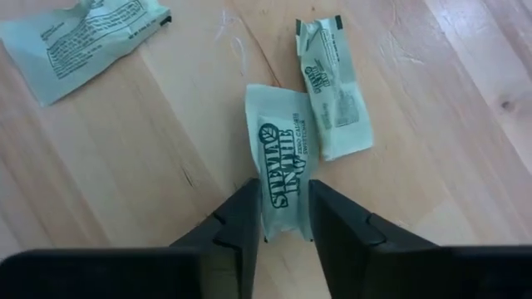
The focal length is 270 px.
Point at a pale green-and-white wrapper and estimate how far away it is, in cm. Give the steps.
Pixel: (281, 125)
Endpoints: (276, 88), (295, 229)
Size in pixels = √((295 - 276)² + (229 - 88)²) = 142 px
Actual size ≈ 5.6 cm
Depth = focal length · actual size / size in pixels = 270 · 5.6 / 142 = 10.6 cm
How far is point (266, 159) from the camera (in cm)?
10.4
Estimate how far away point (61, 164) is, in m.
0.10
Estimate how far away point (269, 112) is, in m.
0.11
